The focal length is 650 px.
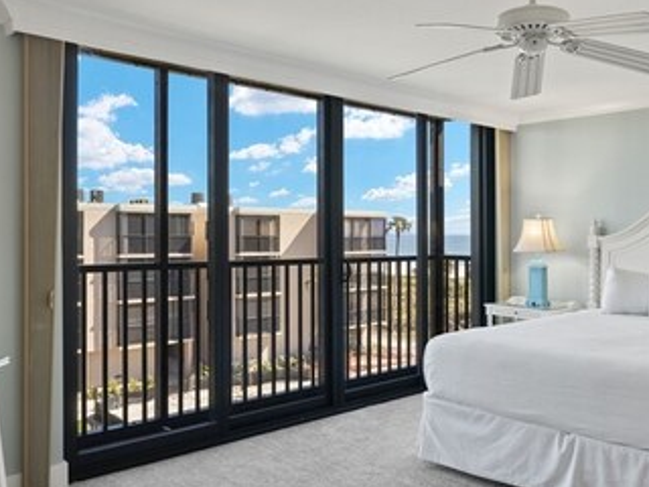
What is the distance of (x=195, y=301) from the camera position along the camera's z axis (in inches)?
171

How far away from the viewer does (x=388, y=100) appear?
4870mm

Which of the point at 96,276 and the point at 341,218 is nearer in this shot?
the point at 96,276

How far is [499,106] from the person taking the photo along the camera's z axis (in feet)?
18.1

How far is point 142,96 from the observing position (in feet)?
13.3

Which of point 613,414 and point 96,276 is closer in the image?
point 613,414

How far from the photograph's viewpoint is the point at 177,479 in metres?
3.61

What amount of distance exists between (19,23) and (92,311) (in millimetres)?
1638

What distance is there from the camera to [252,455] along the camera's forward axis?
3.94 meters

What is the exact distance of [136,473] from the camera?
147 inches

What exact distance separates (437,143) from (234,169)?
6.43 ft

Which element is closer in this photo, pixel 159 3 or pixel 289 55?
pixel 159 3

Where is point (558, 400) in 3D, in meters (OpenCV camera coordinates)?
(1.11, 0.74, 2.92)

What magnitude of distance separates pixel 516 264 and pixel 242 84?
119 inches

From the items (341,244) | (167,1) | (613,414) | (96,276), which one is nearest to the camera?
(613,414)

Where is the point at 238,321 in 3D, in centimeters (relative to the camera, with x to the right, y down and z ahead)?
(-58, 55, 475)

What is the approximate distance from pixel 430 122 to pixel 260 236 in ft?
6.03

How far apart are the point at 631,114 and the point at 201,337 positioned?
12.1 ft

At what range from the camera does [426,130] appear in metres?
5.42

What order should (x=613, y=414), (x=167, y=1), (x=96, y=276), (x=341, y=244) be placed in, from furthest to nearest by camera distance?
(x=341, y=244) > (x=96, y=276) > (x=167, y=1) > (x=613, y=414)

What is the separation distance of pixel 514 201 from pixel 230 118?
284cm

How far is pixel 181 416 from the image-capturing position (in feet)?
13.8

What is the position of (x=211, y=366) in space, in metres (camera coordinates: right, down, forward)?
(-0.67, 0.76, 4.19)
